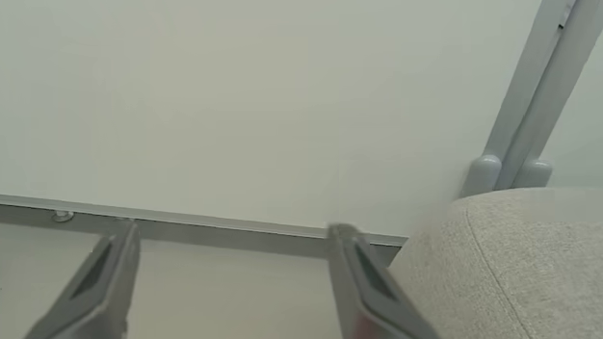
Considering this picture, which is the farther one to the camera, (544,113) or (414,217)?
(414,217)

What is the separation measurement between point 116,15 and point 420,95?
0.41m

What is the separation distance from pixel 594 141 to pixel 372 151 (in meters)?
0.29

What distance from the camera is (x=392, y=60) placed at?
640 millimetres

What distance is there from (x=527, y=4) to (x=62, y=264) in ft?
2.45

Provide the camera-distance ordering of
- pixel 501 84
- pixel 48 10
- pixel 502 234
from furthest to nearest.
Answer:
pixel 501 84 → pixel 48 10 → pixel 502 234

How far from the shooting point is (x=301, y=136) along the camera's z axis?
2.263ft

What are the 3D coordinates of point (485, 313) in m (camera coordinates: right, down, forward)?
(0.120, 0.096, 0.333)

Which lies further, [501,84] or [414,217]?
[414,217]

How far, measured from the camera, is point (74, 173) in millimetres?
711

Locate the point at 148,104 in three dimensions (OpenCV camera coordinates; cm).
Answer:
(-21.7, -9.3, 65.5)

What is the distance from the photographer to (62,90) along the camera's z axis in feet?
2.10

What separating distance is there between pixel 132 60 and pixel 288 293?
16.62 inches

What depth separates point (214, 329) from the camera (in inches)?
26.04

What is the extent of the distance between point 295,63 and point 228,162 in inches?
7.00

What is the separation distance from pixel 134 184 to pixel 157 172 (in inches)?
1.86

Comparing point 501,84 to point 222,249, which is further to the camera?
point 222,249

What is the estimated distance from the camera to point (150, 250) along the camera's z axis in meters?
0.78

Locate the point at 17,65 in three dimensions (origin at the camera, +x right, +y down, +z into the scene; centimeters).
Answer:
(-39.7, -15.0, 61.6)

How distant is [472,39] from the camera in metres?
0.63

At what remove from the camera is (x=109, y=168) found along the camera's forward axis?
2.320 ft

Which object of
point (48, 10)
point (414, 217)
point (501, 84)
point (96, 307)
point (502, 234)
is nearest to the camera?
point (96, 307)

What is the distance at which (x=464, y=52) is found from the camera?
25.17 inches
